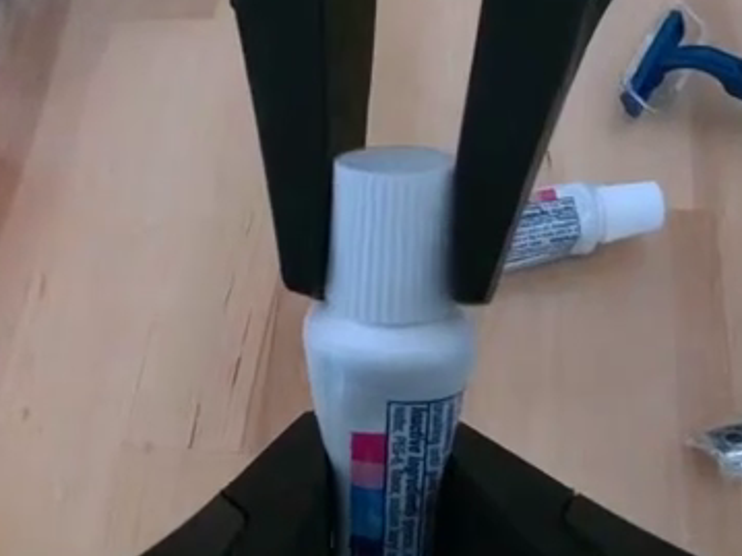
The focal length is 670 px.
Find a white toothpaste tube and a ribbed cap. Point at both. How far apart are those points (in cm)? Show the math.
White toothpaste tube: pixel (387, 333), depth ≈ 7.9 cm
Ribbed cap: pixel (387, 290), depth ≈ 7.8 cm
Offset across the image ≈ 0.5 cm
Depth offset = 7.9 - 7.8 = 0.1 cm
Distance = √(offset across the image² + depth offset²) = √(0.5² + 0.1²) = 0.5 cm
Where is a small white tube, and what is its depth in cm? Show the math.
Location: (575, 218)
Edges: (573, 185), (589, 254)
Size in pixels = √((589 - 573)² + (254 - 185)²) = 71 px
True size ≈ 2.1 cm
Depth = focal length · true size / size in pixels = 670 · 2.1 / 71 = 19.8 cm
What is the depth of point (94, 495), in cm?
20.9
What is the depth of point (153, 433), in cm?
21.4
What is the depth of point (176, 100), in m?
0.263
